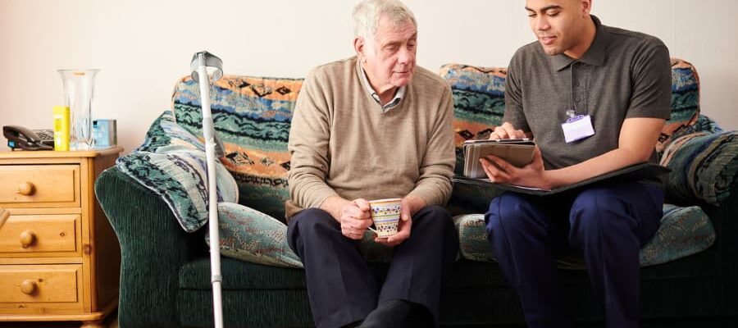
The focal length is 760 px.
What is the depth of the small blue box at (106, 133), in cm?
282.0
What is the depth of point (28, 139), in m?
2.62
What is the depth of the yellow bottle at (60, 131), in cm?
264.8
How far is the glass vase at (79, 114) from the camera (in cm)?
271.5
